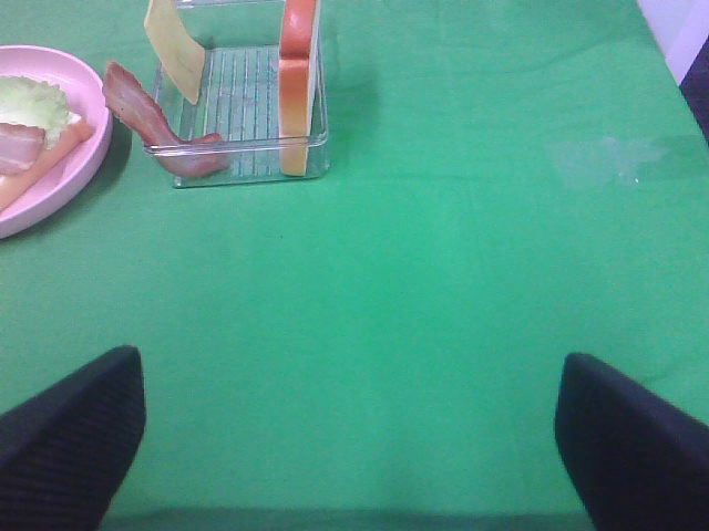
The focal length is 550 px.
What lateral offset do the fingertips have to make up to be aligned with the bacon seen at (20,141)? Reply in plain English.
Roughly 9.8 inches to the left for the bacon seen at (20,141).
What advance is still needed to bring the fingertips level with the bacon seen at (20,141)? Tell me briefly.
Around 13.0 inches forward.
